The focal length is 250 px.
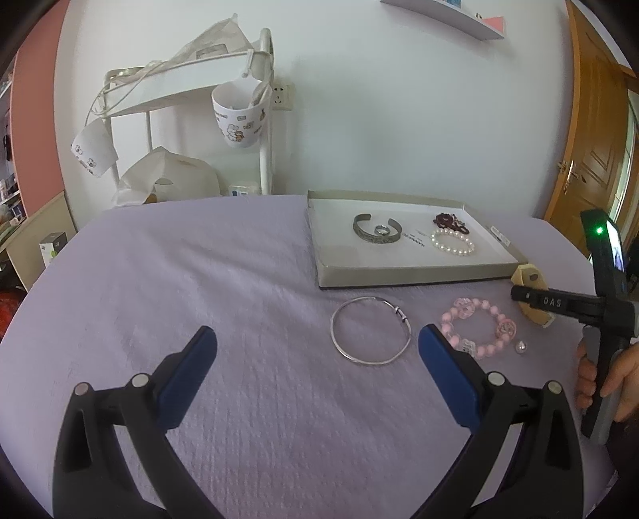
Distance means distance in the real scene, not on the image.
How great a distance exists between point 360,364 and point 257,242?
18.6cm

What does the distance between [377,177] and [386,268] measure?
626mm

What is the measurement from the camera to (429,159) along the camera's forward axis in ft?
2.404

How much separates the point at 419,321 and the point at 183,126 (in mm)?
797

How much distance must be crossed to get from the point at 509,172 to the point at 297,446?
1.169 metres

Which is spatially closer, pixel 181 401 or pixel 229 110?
pixel 181 401

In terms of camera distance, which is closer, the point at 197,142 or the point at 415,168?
the point at 197,142

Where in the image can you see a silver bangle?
(372,362)

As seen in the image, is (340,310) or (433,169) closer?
(340,310)

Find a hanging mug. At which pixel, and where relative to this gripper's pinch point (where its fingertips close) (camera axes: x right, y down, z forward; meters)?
(240, 120), offset (-0.121, -0.253, 0.194)

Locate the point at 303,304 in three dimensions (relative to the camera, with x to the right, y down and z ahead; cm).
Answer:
(-1.3, 3.9, 21.4)

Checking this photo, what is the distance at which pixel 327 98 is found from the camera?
601 millimetres

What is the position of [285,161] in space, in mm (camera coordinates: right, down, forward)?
(-101, -305, 709)

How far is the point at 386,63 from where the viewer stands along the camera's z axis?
53.4 cm

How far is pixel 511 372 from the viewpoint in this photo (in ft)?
0.503

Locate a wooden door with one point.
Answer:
[591, 140]

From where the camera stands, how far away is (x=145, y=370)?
0.465 feet

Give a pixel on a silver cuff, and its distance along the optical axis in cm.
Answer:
[376, 238], 30.2 cm

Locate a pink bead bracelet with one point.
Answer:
(463, 310)

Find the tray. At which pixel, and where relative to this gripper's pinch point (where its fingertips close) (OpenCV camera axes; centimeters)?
[399, 276], offset (8.0, -1.9, 9.9)

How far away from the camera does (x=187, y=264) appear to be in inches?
9.71

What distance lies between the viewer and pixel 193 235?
0.294m

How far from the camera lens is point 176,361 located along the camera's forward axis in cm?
7.3
